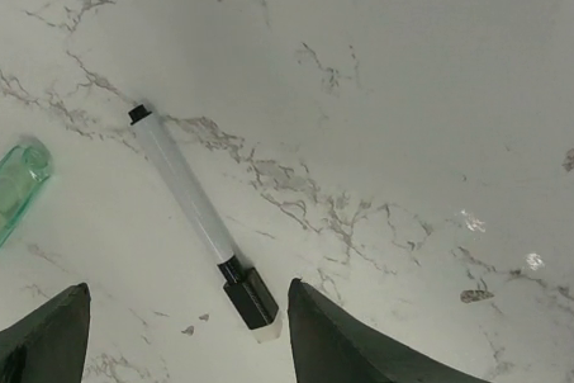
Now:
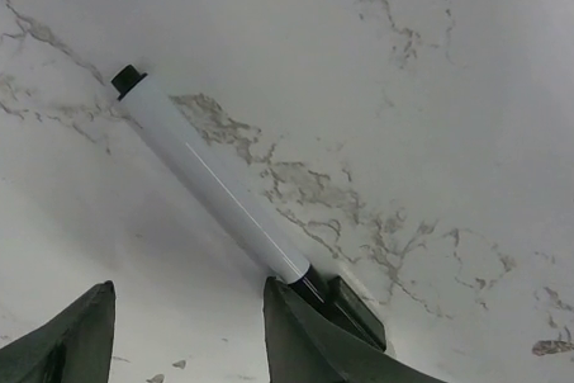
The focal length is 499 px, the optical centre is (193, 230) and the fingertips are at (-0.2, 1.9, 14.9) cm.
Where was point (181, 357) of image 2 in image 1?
[205, 311]
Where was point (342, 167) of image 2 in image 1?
[301, 162]
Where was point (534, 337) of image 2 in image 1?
[459, 288]
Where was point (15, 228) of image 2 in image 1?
[87, 215]
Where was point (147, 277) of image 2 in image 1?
[175, 249]
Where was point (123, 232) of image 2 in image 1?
[158, 215]
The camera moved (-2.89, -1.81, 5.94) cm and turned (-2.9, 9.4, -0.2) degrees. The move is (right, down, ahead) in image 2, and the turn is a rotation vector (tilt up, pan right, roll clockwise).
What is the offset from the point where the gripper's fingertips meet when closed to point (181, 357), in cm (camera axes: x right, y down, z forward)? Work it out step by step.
Same point in image 1: (205, 311)
Lens distortion: small
Without the rotation = (205, 311) rotated by (2.9, -9.4, 0.2) degrees = (123, 286)
Disparity in y = 286 - 357 = -71 px
Pixels from centre = 286 - 230 = 56 px
Depth = (focal length · move down - pixels from centre · move ahead) / disparity = (499 · (-1.81) - 56 · 5.94) / (-71) = (-903.19 - 332.64) / (-71) = -1235.83 / (-71) = 17.4 cm
Right of the camera = (x - centre x) · depth / focal length = (181 - 193) · 17.4 / 499 = -0.4 cm
Down from the camera = (y - centre y) · depth / focal length = (357 - 230) · 17.4 / 499 = 4.4 cm
From the fingertips = (right, down, depth) - fingertips = (-0.4, 4.4, 17.4) - (-0.2, 1.9, 14.9) = (-0.2, 2.5, 2.5) cm
Between the fingers? no
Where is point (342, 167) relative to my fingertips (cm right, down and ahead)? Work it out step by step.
Same point in image 1: (301, 162)
Lens distortion: small
Without the rotation = (301, 162) rotated by (2.9, -9.4, 0.2) degrees = (218, 138)
Disparity in x = 218 - 342 = -124 px
Pixels from centre = 218 - 193 = 25 px
Depth = (focal length · move right - pixels from centre · move ahead) / disparity = (499 · (-2.89) - 25 · 5.94) / (-124) = (-1442.11 - 148.5) / (-124) = -1590.61 / (-124) = 12.8 cm
Right of the camera = (x - centre x) · depth / focal length = (342 - 193) · 12.8 / 499 = 3.8 cm
Down from the camera = (y - centre y) · depth / focal length = (167 - 230) · 12.8 / 499 = -1.6 cm
From the fingertips = (right, down, depth) - fingertips = (3.8, -1.6, 12.8) - (-0.2, 1.9, 14.9) = (4.0, -3.5, -2.1) cm
Between the fingers? no
